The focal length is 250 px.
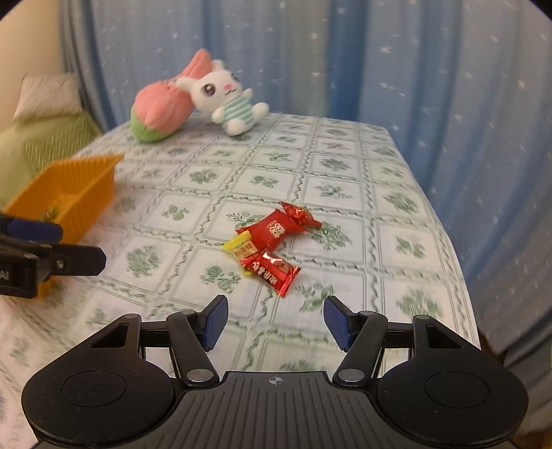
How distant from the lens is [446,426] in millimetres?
33

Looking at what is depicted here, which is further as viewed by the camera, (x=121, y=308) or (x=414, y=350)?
(x=121, y=308)

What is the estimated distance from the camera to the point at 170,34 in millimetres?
670

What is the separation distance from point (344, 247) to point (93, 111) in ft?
5.08

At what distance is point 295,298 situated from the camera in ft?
0.77

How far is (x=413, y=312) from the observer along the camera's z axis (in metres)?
0.22

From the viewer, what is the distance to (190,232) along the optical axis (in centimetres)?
30.1

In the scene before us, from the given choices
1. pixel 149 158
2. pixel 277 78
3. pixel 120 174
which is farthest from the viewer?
pixel 277 78

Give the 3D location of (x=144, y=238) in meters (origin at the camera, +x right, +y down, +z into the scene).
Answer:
(-0.163, 0.000, 0.293)

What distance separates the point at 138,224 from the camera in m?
0.31

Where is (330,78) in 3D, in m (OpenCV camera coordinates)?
(0.144, -0.418, 0.571)

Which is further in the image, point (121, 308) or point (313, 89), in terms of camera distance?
point (313, 89)

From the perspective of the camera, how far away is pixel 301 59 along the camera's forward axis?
554mm

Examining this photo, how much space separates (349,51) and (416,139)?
316mm

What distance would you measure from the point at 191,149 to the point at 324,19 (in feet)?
1.48

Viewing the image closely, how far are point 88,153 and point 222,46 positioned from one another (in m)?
0.58

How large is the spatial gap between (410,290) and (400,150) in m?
0.57

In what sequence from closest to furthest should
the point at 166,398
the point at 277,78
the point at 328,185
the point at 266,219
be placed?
the point at 166,398
the point at 266,219
the point at 328,185
the point at 277,78

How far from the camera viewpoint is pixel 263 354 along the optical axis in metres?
0.20

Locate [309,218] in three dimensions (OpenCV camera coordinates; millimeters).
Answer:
(39, -24, 294)

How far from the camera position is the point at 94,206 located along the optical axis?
305 millimetres

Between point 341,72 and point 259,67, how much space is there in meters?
0.26

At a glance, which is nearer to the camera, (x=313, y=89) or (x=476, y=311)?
(x=313, y=89)
